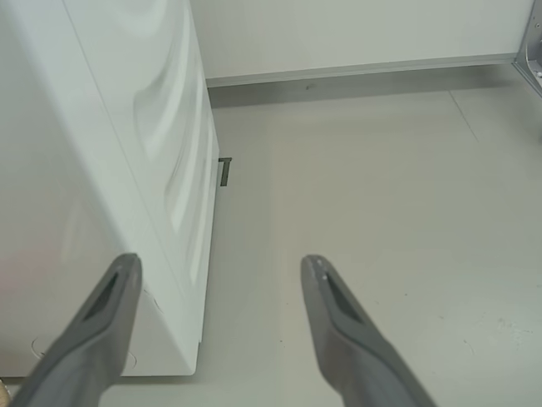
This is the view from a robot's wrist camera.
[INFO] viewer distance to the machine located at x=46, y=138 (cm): 20
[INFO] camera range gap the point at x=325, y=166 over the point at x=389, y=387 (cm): 64
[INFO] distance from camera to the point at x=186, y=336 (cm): 40
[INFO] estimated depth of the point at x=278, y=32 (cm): 75
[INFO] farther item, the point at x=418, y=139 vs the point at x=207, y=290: point at x=418, y=139
